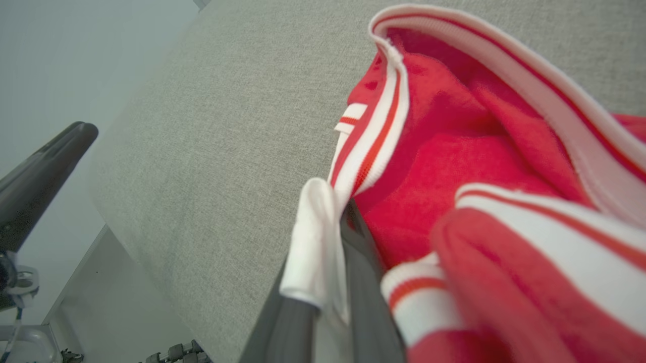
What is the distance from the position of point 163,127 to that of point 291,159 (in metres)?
0.199

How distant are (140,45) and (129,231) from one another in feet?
2.558

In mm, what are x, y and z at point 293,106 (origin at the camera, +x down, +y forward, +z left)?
(-59, 198, 22)

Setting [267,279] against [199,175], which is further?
[199,175]

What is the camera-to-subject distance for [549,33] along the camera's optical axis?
5.03 inches

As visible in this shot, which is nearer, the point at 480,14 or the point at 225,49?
the point at 480,14

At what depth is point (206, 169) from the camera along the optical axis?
0.728 feet

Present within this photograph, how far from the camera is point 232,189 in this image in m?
0.197

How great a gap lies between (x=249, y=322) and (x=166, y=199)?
150 millimetres

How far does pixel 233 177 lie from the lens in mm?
201

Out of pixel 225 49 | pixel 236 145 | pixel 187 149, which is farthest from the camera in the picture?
pixel 225 49

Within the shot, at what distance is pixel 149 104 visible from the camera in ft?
1.080

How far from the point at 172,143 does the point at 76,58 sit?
70.9 cm

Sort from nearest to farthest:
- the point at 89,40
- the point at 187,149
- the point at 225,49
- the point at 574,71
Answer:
the point at 574,71 → the point at 187,149 → the point at 225,49 → the point at 89,40

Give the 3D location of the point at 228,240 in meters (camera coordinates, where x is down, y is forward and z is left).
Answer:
(0.045, 0.184, 0.069)

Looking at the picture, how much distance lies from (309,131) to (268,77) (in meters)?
0.088

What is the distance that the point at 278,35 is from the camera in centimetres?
25.2

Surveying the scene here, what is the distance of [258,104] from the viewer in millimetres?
220

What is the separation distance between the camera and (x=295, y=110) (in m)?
0.196

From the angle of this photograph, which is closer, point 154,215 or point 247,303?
point 247,303

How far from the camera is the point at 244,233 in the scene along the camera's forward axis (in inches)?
7.01

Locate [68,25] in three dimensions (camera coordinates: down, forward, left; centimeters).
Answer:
(-40.4, 60.3, 66.0)

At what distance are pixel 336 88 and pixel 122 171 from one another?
0.290m
